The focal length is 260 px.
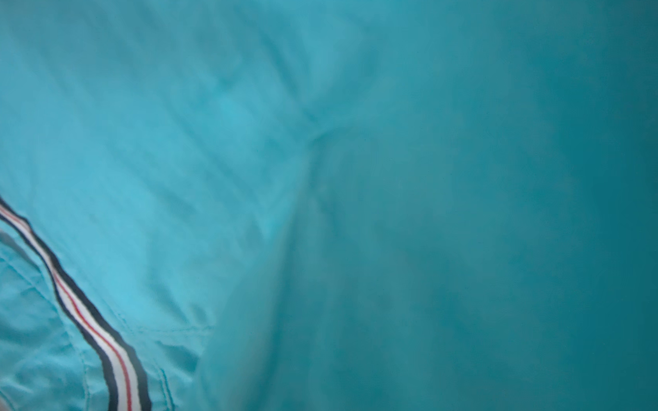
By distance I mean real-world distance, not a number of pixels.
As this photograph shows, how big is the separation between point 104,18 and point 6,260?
14.2cm

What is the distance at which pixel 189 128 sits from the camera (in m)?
0.096

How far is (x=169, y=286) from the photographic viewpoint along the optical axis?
0.116 metres

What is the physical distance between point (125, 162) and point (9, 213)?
8.0 centimetres

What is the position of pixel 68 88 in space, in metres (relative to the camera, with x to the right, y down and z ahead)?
(-0.104, -0.044, 0.101)

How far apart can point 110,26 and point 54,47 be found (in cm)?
2.7

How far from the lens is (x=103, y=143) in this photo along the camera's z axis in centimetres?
10.6

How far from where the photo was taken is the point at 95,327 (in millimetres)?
130

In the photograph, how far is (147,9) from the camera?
8.8 cm

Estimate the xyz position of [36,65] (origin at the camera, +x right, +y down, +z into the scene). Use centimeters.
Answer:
(-11.4, -5.1, 9.8)

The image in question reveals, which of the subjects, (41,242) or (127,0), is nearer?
(127,0)

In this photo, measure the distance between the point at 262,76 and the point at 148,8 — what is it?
0.147ft

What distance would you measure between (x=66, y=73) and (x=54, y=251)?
86mm

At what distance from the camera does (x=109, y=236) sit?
0.381 ft

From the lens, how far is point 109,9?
90 millimetres

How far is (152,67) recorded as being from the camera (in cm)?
9.4

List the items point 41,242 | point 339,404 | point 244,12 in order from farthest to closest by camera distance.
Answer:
point 41,242 → point 339,404 → point 244,12

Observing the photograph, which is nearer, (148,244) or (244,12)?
(244,12)

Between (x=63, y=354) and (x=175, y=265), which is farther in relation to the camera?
(x=63, y=354)

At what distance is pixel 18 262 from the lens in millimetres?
136

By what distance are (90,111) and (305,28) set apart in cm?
9.4

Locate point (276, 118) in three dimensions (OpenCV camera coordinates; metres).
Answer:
(-0.019, -0.028, 0.091)

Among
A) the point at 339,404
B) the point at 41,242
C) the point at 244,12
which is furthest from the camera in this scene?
the point at 41,242
